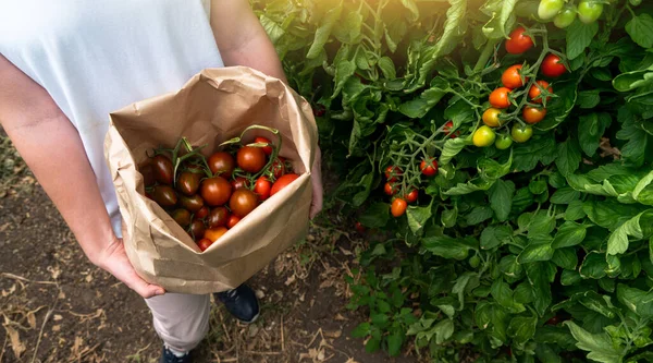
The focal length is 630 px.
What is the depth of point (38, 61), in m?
0.818
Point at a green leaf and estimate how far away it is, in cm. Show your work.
Pixel: (502, 198)
Endpoints: (501, 220), (503, 180)
Size in pixels = √((503 − 501)² + (220 − 180)²) = 40 px
Real size ≈ 6.8 cm
Distance = focal length × real size / size in pixels = 630 × 6.8 / 40 = 107.1 cm
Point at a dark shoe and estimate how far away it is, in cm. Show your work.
Pixel: (239, 303)
Endpoints: (217, 292), (257, 314)
Size in pixels = √((257 − 217)² + (314 − 292)²) = 46 px
Real size ≈ 11.0 cm
Distance = focal length × real size / size in pixels = 630 × 11.0 / 46 = 150.7 cm
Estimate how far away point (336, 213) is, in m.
1.712
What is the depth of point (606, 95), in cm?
97.5
